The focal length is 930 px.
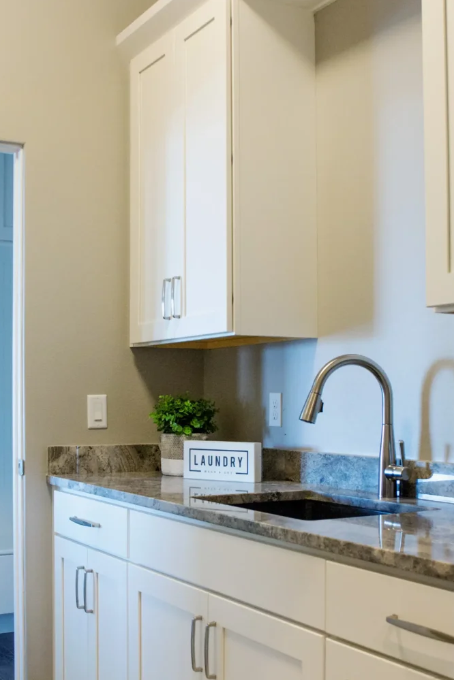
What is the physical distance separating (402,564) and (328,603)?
260 millimetres

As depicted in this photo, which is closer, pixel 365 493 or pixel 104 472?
pixel 365 493

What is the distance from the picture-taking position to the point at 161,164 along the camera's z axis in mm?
3153

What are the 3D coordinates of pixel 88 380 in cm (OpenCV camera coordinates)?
(-49, 14, 329)

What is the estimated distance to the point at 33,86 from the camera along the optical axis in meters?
3.21

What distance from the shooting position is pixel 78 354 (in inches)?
129

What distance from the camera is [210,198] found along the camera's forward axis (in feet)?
9.28

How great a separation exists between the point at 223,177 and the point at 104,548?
1154 millimetres

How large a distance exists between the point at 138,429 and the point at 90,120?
1.13 metres

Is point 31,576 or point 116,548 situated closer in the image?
point 116,548

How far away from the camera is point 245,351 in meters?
3.29

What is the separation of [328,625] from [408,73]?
59.2 inches

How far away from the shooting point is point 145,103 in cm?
329

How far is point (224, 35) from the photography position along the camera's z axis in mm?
2780

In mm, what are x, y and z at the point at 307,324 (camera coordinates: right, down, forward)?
(246, -47, 2861)

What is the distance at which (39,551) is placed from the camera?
10.4 feet

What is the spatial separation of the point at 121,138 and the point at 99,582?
159cm

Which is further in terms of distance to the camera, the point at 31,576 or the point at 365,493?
the point at 31,576

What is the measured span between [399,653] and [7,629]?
11.0 ft

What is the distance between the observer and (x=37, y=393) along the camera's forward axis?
3185 millimetres

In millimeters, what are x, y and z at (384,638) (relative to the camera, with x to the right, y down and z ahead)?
(272, 518, 1615)
